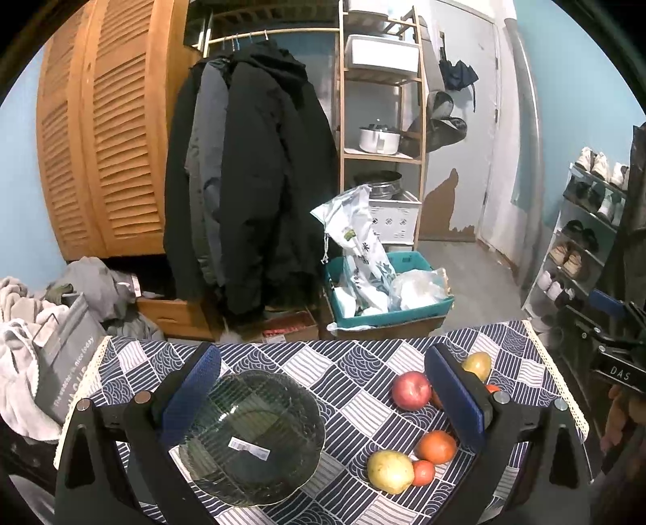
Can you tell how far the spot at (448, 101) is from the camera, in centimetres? 67.7 centimetres
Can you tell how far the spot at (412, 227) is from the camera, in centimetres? 83.9 centimetres
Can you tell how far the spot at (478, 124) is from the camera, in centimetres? 127.7 centimetres
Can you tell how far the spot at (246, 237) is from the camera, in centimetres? 56.6 centimetres
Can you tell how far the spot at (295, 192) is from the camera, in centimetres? 61.0 centimetres
